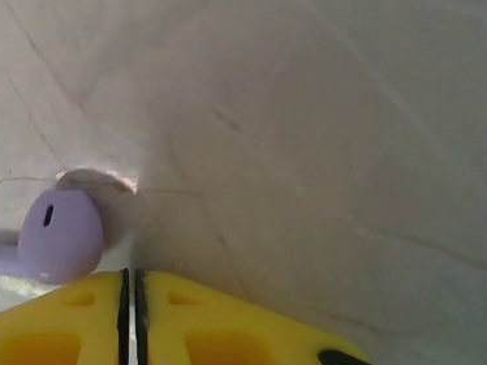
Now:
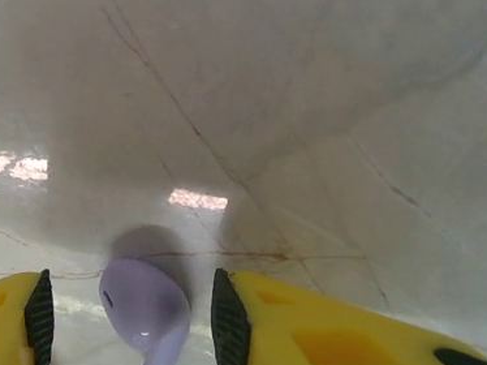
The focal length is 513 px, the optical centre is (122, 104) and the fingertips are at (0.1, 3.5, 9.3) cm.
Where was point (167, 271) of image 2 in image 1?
[25, 197]
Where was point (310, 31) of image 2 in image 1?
out of view
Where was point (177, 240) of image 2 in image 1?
[30, 163]
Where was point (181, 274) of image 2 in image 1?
[36, 200]
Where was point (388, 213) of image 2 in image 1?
[214, 140]
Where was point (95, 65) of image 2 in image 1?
out of view
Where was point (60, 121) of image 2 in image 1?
out of view
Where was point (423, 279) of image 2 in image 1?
[259, 225]
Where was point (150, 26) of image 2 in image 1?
out of view
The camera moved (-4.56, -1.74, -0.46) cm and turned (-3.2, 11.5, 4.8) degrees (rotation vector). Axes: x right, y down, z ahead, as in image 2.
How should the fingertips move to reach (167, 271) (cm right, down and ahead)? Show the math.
Match in image 1: (25, 197)
Lens distortion: small
With the camera's turn undone = (25, 197) rotated by (3.2, -11.5, -4.8) degrees = (-78, 185)
Disparity in x = -78 − 167 = -245 px
Pixels from centre = -78 − 122 = -200 px
Depth = (focal length × move right − pixels from centre × move ahead) / disparity = (513 × (-4.56) − (-200) × (-0.46)) / (-245) = (-2339.28 − 92) / (-245) = -2431.28 / (-245) = 9.9 cm
Right of the camera = (x − centre x) × depth / focal length = (167 − 122) × 9.9 / 513 = 0.9 cm
Down from the camera = (y − centre y) × depth / focal length = (271 − 104) × 9.9 / 513 = 3.2 cm
Offset = (right, down, depth) − fingertips = (0.9, 3.2, 9.9) − (0.1, 3.5, 9.3) = (0.8, -0.3, 0.6) cm
Between the fingers? maybe
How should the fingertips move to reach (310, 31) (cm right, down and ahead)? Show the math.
Match in image 1: out of view, so can't triangulate
Depth by eye ≈ 7.5 cm
Right of the camera = (x − centre x) × depth / focal length = (310 − 122) × 7.5 / 513 = 2.7 cm
Down from the camera = (y − centre y) × depth / focal length = (31 − 104) × 7.5 / 513 = -1.1 cm
Offset = (right, down, depth) − fingertips = (2.7, -1.1, 7.5) − (0.1, 3.5, 9.3) = (2.6, -4.6, -1.8) cm
Between the fingers? no
